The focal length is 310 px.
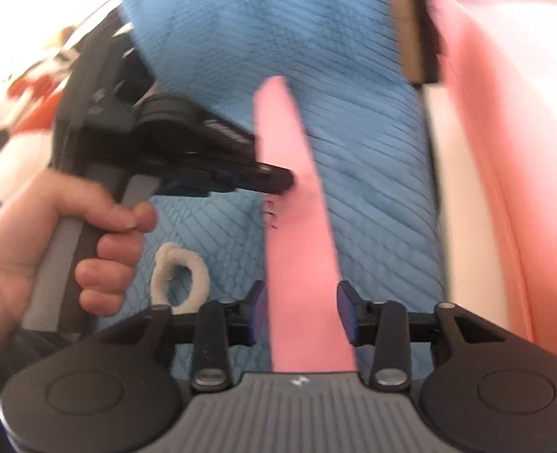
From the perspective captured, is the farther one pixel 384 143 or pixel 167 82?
pixel 167 82

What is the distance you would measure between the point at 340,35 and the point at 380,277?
275 millimetres

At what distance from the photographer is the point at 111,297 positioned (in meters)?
0.160

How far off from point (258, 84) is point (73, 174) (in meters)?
0.315

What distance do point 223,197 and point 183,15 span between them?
0.257 metres

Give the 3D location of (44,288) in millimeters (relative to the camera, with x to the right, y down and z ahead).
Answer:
(-136, 38, 137)

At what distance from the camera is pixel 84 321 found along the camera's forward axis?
0.152m

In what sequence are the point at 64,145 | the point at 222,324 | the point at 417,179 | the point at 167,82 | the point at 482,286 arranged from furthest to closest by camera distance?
the point at 167,82
the point at 417,179
the point at 482,286
the point at 64,145
the point at 222,324

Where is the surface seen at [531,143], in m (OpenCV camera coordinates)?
(0.126, -0.040, 0.110)

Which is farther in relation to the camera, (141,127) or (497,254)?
(497,254)

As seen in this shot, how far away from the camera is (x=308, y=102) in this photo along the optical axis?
367 mm

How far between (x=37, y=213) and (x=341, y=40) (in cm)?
34.4

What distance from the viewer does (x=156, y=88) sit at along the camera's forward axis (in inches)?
16.64

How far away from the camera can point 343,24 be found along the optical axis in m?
0.292

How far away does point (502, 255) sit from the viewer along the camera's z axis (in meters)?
0.167

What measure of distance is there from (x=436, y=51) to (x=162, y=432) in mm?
385

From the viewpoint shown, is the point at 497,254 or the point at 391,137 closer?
the point at 497,254

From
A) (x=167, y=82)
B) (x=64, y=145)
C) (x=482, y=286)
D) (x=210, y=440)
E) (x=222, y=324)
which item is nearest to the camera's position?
(x=210, y=440)

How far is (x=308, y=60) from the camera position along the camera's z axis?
348 millimetres

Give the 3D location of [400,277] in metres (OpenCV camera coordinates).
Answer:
(0.087, 0.038, 0.209)

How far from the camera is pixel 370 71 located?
322mm

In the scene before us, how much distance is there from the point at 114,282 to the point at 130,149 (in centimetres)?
7.6

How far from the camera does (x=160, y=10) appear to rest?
12.60 inches
